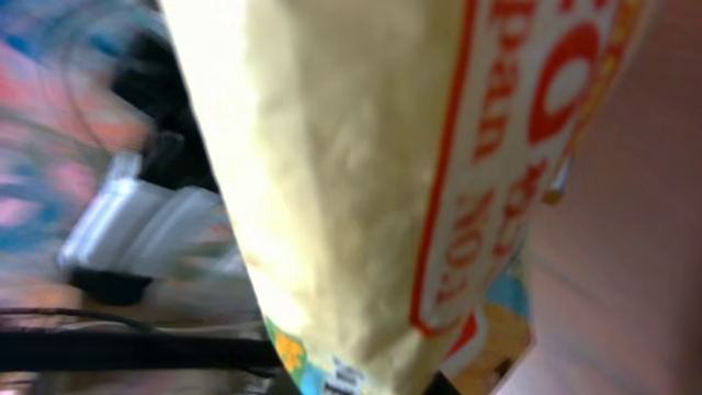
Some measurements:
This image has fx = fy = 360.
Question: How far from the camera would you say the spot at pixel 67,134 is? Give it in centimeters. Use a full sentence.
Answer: In camera coordinates, the spot at pixel 67,134 has a depth of 86.7 cm.

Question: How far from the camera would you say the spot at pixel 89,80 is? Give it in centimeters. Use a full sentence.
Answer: In camera coordinates, the spot at pixel 89,80 has a depth of 80.6 cm.

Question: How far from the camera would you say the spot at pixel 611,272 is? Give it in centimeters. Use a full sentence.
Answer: In camera coordinates, the spot at pixel 611,272 has a depth of 26.2 cm.

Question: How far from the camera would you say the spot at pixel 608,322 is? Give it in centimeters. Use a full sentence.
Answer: In camera coordinates, the spot at pixel 608,322 has a depth of 25.5 cm.

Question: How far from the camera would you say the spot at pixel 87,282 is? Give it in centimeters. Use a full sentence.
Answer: In camera coordinates, the spot at pixel 87,282 has a depth of 45.3 cm.

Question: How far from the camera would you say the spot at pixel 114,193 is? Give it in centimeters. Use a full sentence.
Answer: In camera coordinates, the spot at pixel 114,193 has a depth of 40.5 cm.

